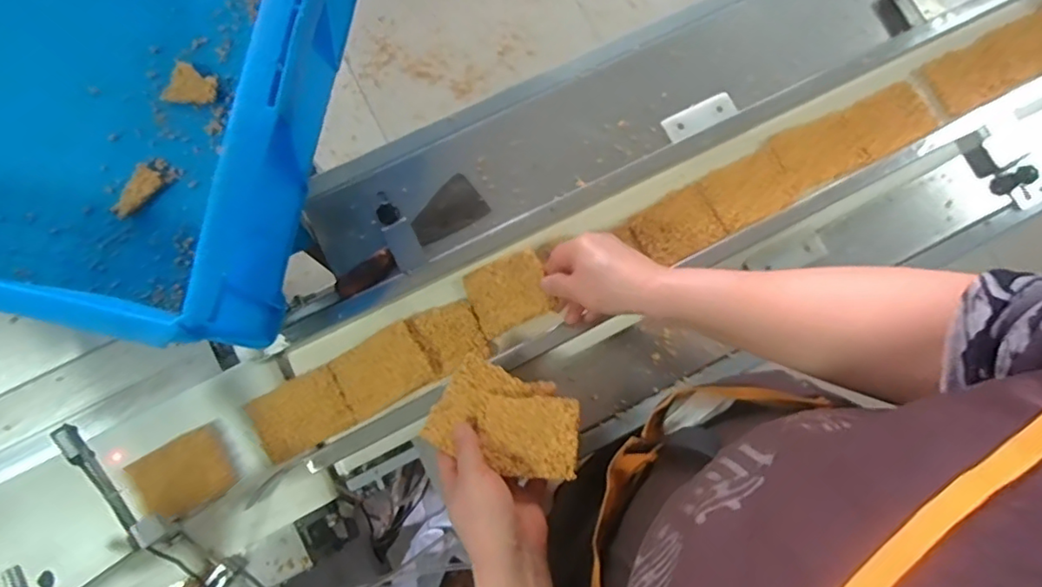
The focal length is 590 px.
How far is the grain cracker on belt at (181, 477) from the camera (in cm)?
57.9
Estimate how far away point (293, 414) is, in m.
0.580
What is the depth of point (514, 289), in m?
0.588
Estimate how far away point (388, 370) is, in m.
0.582
